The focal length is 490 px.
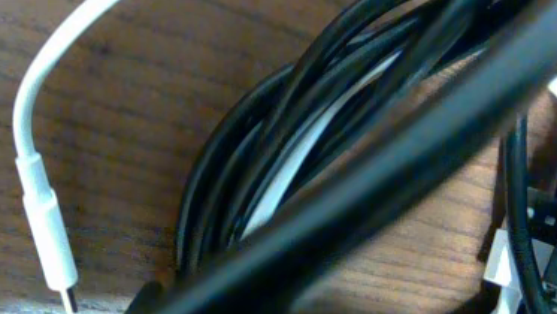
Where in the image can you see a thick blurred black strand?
(399, 153)

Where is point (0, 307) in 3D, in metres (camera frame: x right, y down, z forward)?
(-0.054, 0.029, 0.088)

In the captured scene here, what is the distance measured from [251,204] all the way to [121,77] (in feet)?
0.12

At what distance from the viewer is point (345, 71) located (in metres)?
0.10

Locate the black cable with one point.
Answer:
(324, 124)

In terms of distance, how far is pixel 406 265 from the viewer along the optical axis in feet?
0.42

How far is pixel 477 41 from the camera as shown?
0.340ft

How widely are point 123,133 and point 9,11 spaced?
0.098 ft

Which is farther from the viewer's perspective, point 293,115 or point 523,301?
point 523,301

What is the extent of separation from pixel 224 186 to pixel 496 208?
7.8 centimetres

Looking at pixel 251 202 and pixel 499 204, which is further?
pixel 499 204

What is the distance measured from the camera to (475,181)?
0.13 m

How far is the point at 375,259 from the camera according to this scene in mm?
123

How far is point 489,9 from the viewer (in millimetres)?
101

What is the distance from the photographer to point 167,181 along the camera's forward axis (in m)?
0.10

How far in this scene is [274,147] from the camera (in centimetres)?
9.3

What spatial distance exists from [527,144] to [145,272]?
0.320ft

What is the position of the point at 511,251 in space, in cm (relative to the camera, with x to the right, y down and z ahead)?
(5.6, 2.3, 12.8)
